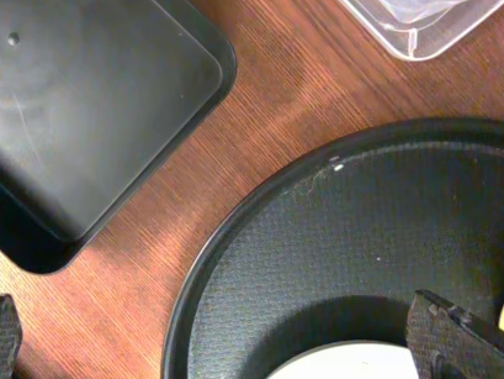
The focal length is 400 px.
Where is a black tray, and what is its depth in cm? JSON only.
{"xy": [435, 204], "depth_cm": 26.4}
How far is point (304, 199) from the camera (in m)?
0.27
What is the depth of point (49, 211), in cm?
28.2
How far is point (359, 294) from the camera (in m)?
0.28
